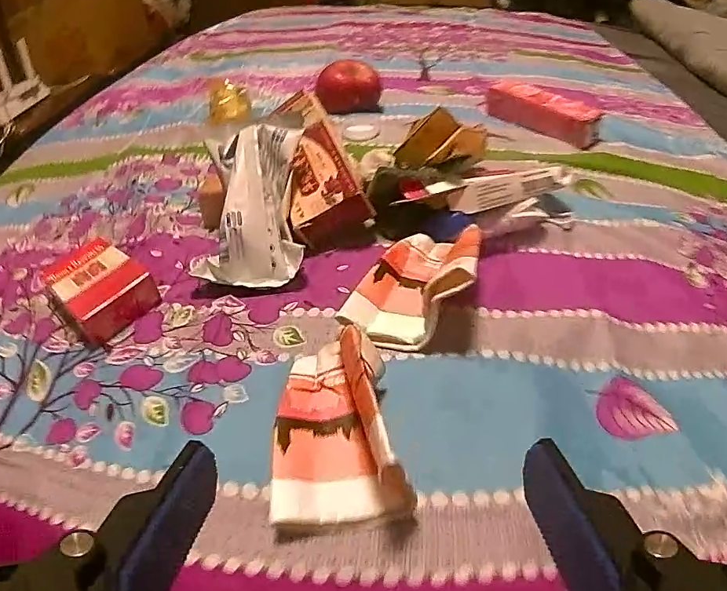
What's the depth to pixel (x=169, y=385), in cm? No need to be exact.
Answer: 24
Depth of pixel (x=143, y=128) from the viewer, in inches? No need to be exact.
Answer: 22
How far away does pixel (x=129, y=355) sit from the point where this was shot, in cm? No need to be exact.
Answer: 26
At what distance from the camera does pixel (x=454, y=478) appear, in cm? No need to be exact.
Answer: 20
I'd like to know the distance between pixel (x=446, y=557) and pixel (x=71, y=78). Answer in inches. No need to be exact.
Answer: 70
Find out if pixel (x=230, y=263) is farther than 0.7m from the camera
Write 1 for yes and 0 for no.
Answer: 0
